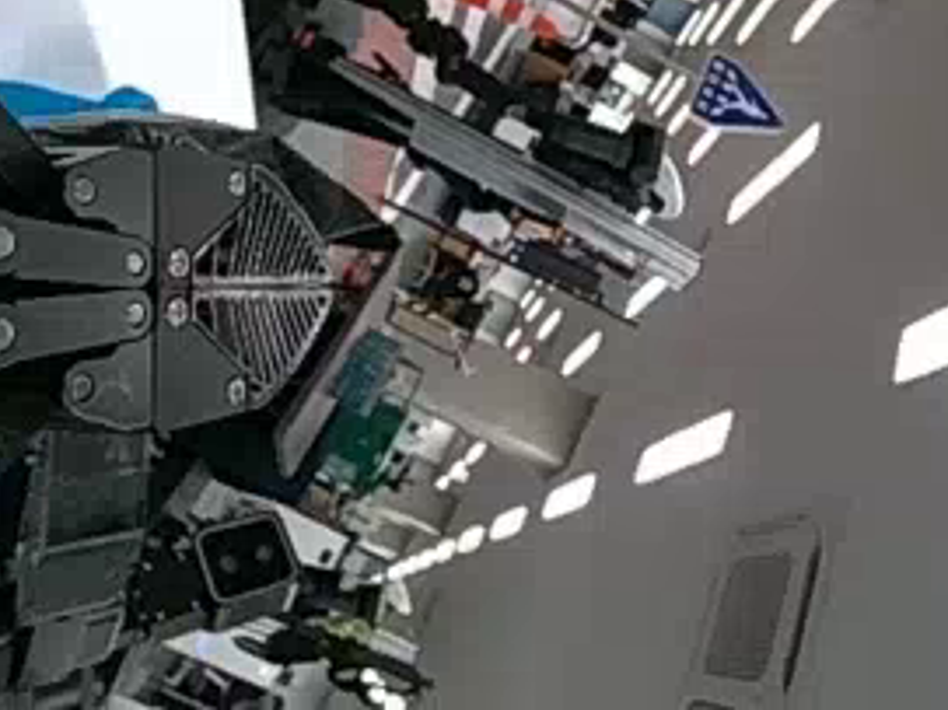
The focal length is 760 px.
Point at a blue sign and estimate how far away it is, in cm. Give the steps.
Pixel: (732, 106)
Opposite edges: (700, 83), (777, 116)
Apparent size = sqrt((777 - 700)^2 + (116 - 83)^2) = 84 px
True size ≈ 42.2 cm
Depth = focal length * true size / apparent size = 760 * 42.2 / 84 = 381.8 cm
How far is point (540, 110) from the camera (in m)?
1.876
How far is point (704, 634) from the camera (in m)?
3.432
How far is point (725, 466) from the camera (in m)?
4.123
